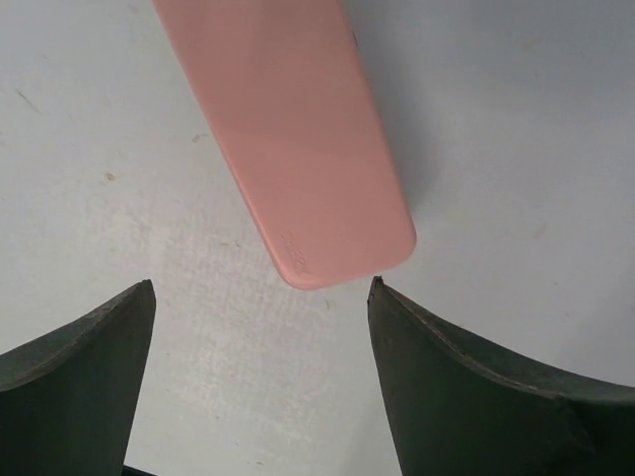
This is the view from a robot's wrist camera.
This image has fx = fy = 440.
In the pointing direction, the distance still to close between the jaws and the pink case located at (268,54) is 9 cm.
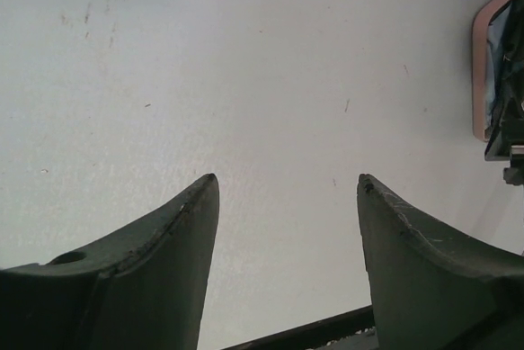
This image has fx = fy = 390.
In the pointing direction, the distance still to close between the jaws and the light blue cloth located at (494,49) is 21 cm.
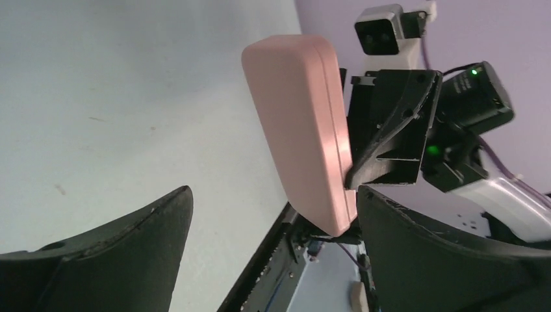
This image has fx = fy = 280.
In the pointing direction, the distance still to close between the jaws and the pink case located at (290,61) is 7 cm.
